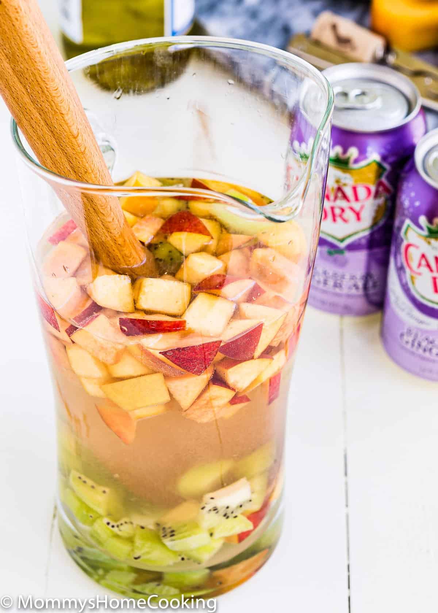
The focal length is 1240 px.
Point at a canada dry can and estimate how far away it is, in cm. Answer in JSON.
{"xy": [362, 185], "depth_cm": 61.9}
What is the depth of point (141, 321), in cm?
45.7
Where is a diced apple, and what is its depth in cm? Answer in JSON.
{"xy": [138, 392], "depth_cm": 47.2}
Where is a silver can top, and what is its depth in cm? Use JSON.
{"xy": [371, 97], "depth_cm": 62.8}
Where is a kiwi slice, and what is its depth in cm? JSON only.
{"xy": [203, 478], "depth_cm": 50.7}
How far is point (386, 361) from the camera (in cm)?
65.1
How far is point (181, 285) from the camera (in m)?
0.456
